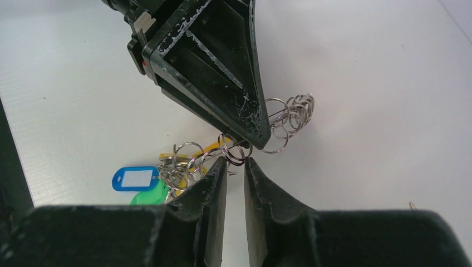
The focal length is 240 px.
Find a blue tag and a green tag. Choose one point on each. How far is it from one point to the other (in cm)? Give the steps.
Blue tag: pixel (133, 178), depth: about 22.0 cm
Green tag: pixel (151, 197), depth: about 21.6 cm
Difference across the image: about 2.5 cm
Depth difference = 22.0 - 21.6 = 0.4 cm
Straight-line distance = sqrt(difference across the image^2 + depth difference^2) = sqrt(2.5^2 + 0.4^2) = 2.5 cm
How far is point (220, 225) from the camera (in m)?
0.10
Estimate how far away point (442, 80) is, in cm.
38.4
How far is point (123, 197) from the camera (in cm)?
21.4
